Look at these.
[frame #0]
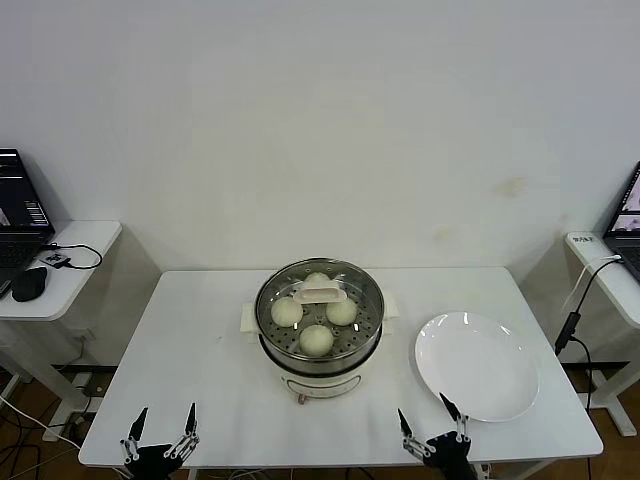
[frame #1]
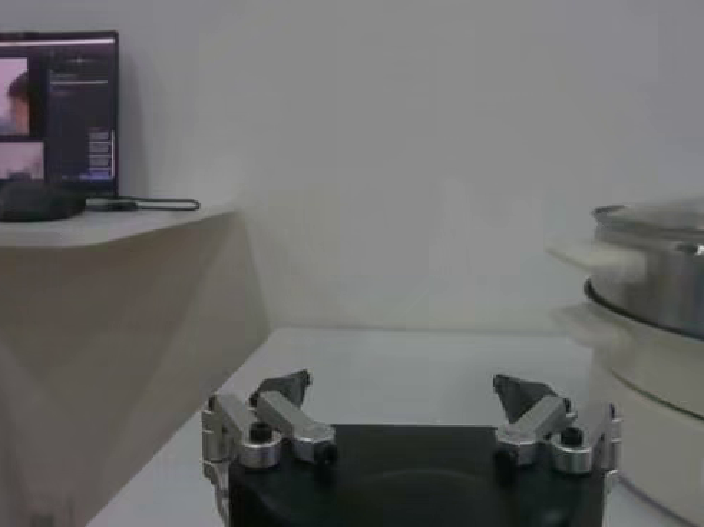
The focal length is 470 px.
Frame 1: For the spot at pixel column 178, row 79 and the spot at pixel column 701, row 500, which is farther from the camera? the spot at pixel column 178, row 79
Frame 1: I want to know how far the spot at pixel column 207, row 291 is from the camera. 81.7 centimetres
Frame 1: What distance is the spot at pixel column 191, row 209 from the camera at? 61.8 centimetres
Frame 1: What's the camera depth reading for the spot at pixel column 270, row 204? 76.8 centimetres
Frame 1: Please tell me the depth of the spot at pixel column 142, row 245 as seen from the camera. 82.2 centimetres
